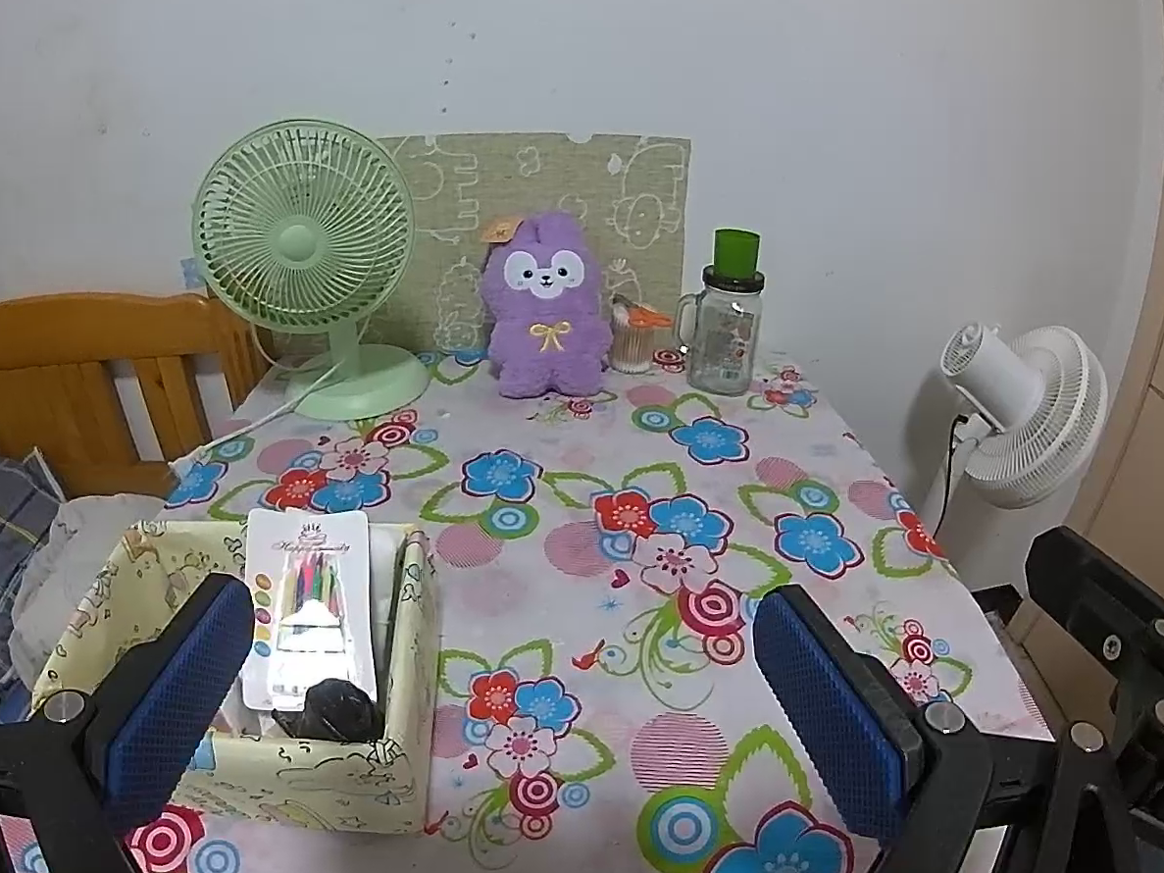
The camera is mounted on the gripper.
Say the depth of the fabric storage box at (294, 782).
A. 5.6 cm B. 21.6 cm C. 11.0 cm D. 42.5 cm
B.
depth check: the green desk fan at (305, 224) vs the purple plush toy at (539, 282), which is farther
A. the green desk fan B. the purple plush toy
B.
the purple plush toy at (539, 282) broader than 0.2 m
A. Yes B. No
B.
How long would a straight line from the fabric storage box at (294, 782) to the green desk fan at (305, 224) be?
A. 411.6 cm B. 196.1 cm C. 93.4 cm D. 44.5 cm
D.
